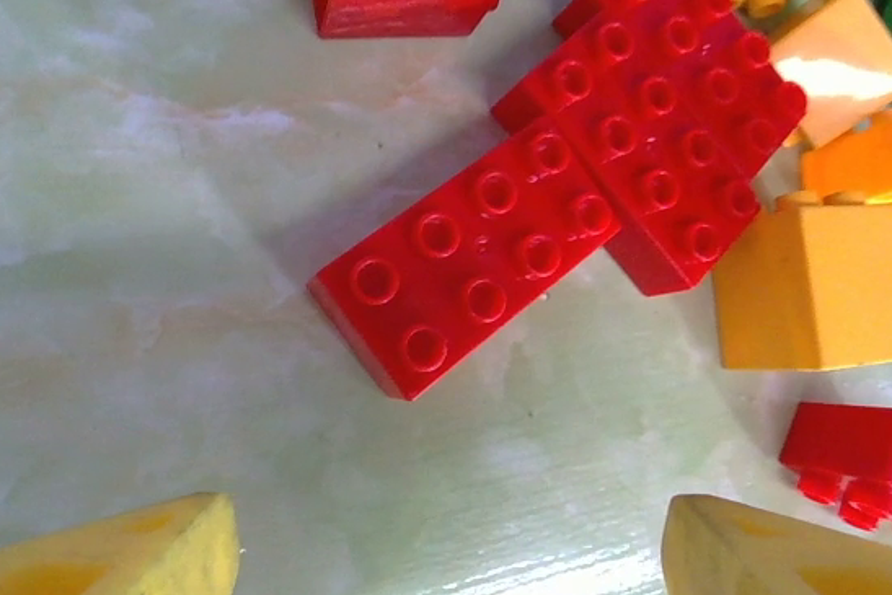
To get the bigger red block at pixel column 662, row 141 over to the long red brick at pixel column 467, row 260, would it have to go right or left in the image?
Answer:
Left.
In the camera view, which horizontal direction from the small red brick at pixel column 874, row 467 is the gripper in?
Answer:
Left.
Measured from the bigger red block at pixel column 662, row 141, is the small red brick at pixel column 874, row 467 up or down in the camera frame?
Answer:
Down.
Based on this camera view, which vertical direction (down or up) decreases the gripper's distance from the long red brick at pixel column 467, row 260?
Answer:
Up.
